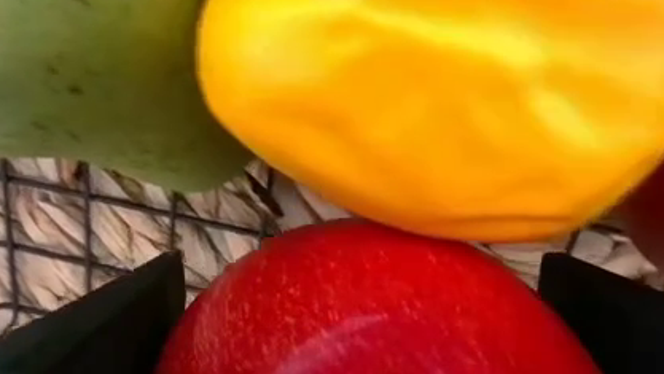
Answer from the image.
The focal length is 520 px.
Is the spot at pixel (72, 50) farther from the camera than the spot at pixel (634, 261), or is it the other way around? The spot at pixel (634, 261)
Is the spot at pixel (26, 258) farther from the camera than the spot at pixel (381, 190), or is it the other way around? The spot at pixel (26, 258)
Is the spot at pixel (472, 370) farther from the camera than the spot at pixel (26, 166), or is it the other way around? The spot at pixel (26, 166)
